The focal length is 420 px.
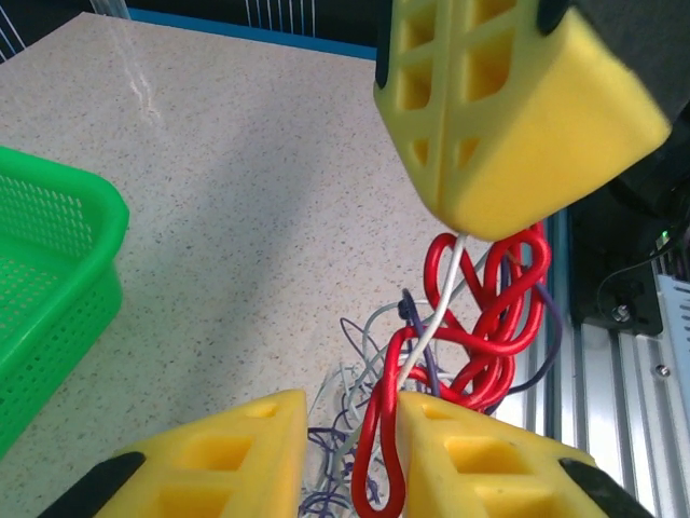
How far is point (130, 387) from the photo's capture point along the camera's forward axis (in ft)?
1.012

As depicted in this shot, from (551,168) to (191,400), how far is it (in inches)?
11.76

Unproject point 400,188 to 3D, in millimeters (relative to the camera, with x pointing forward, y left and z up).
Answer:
(443, -59, 74)

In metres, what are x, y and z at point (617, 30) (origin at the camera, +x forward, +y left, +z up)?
(0.063, -0.041, 0.035)

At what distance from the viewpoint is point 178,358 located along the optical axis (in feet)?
1.061

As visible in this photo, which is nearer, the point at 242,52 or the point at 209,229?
the point at 209,229

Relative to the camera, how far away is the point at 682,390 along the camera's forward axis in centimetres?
31.4

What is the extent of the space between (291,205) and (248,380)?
0.601 feet

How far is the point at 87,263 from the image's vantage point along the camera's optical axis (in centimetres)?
25.8

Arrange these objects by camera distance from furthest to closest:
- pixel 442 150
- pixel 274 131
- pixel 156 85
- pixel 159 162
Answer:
pixel 156 85 > pixel 274 131 > pixel 159 162 > pixel 442 150

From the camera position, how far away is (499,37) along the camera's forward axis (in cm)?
7.0

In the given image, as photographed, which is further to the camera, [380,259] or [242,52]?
[242,52]

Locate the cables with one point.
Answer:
[498, 308]

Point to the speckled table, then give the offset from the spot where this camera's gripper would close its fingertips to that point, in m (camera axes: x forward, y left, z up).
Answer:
(217, 216), offset (0.320, 0.127, 0.076)

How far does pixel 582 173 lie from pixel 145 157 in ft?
1.580

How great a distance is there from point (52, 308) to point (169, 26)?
1.988ft

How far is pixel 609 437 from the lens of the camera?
0.959 feet

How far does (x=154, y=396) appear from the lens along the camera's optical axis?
12.01 inches

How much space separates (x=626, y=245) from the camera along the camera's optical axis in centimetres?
35.9
